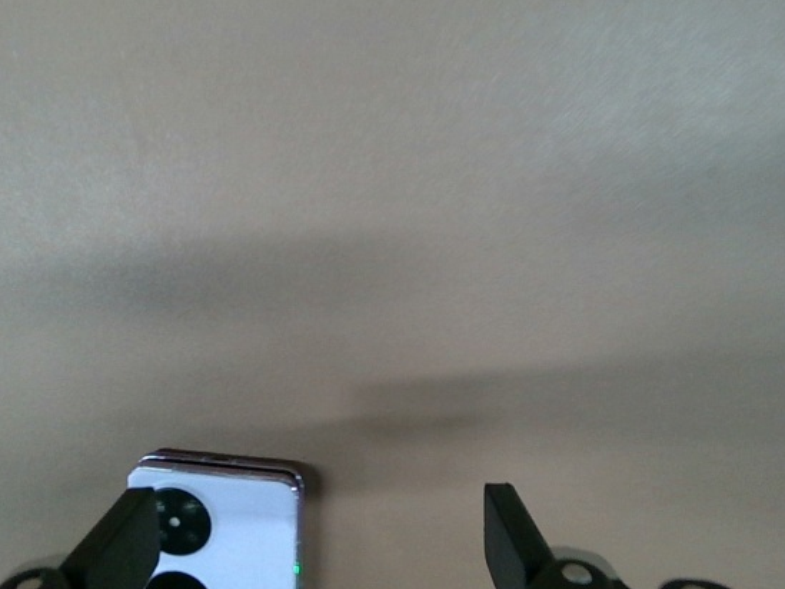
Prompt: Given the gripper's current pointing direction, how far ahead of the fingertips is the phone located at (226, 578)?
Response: Approx. 6.5 centimeters

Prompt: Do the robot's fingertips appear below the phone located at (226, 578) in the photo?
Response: No

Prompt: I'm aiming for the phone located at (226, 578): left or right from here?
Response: Left

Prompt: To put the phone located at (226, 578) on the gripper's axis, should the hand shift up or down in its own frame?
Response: Down

